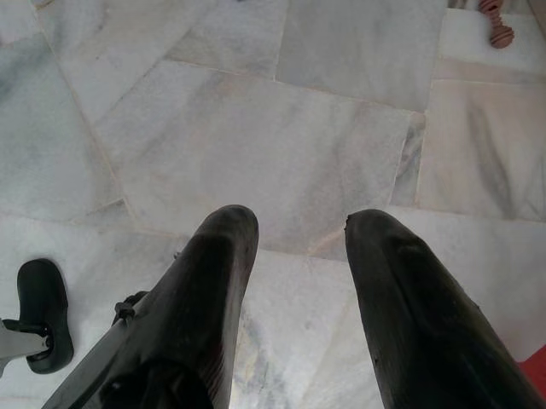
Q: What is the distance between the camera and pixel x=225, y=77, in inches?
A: 26.4 in.
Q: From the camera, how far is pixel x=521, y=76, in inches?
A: 29.4 in.
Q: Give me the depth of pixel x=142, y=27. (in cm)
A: 65.7 cm.
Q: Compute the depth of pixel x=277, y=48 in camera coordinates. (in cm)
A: 68.3 cm.
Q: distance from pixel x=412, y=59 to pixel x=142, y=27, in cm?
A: 54.4 cm.
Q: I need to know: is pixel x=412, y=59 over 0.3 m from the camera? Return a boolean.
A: True
